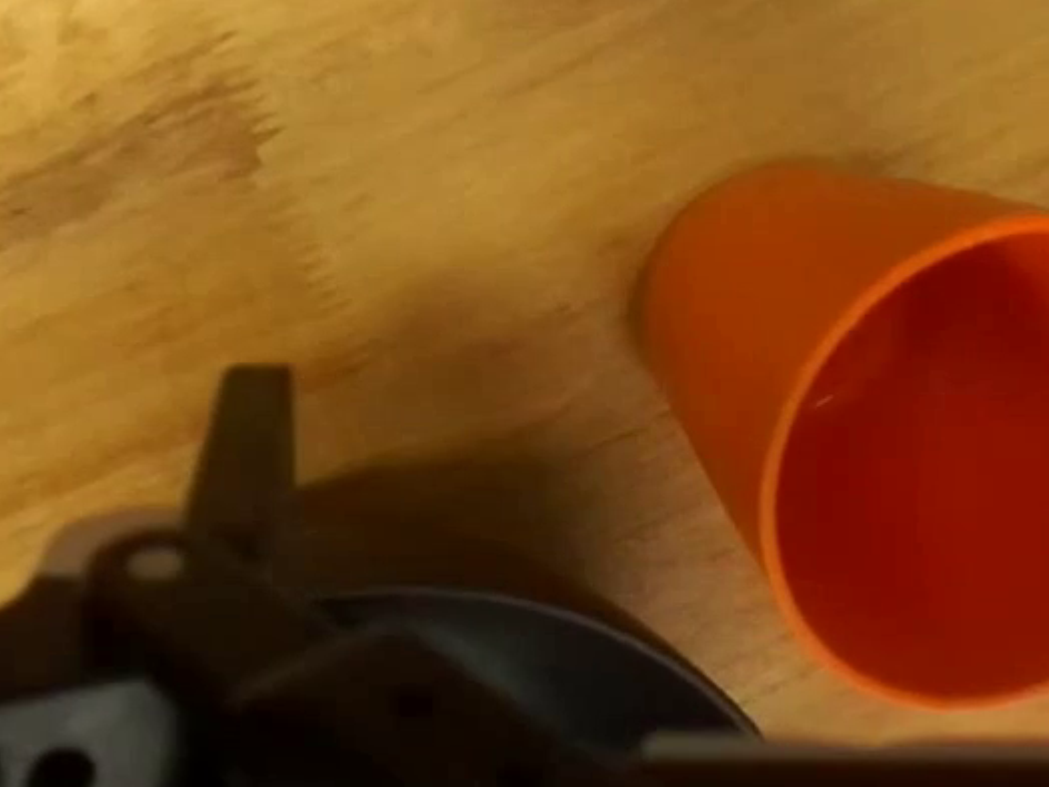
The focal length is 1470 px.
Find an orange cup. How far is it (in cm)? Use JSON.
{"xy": [921, 527], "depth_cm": 25.6}
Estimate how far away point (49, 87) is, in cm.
25.7
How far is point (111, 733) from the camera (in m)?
0.113
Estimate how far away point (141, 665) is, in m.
0.108
